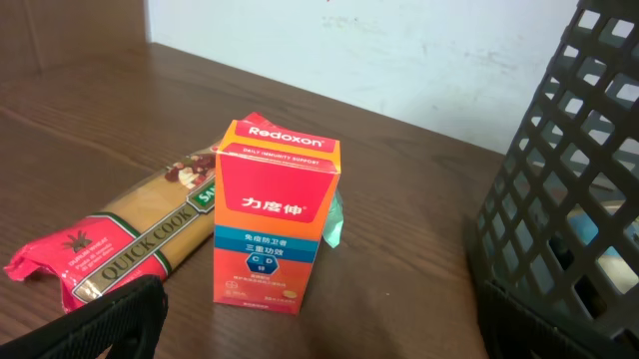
**Question:** fingertips to the orange Redoxon box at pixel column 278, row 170 under 5 cm? Return a boolean.
**Answer:** false

